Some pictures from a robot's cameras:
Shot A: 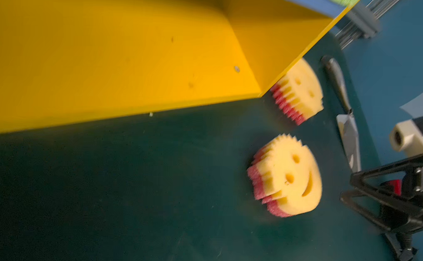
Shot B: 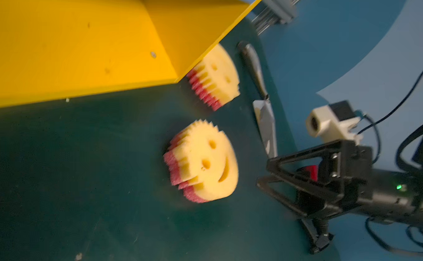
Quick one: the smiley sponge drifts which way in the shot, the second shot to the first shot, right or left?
right

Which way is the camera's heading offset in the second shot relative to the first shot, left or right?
right

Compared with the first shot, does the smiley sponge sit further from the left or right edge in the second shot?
right

